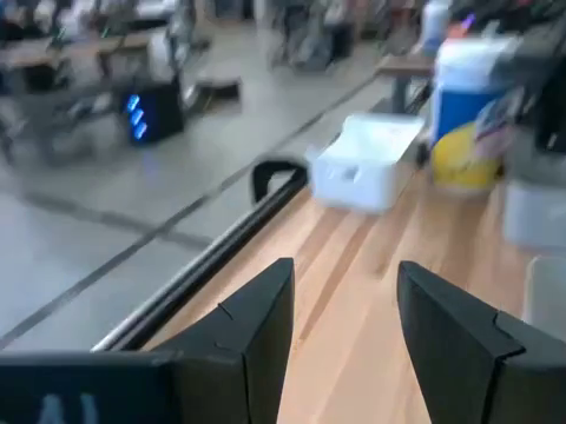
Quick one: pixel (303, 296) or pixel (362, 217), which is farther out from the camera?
Pixel (362, 217)

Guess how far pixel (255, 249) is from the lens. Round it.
51 cm

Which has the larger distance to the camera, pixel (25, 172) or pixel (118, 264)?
Pixel (25, 172)

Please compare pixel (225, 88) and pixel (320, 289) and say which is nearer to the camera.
Pixel (320, 289)

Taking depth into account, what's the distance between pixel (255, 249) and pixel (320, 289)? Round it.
12 cm

